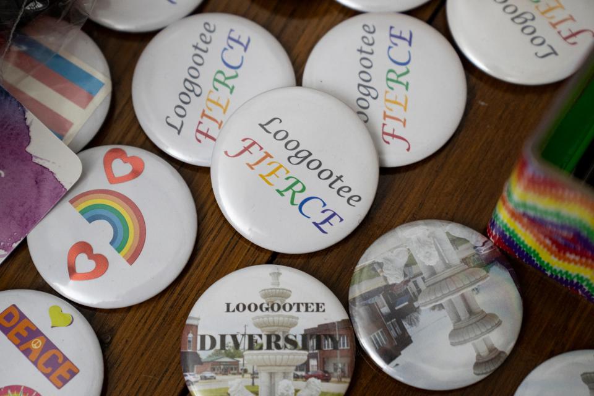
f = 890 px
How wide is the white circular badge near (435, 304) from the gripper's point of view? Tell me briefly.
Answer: Looks like 2 inches.
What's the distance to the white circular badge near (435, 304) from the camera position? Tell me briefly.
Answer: I'd say 11 inches.
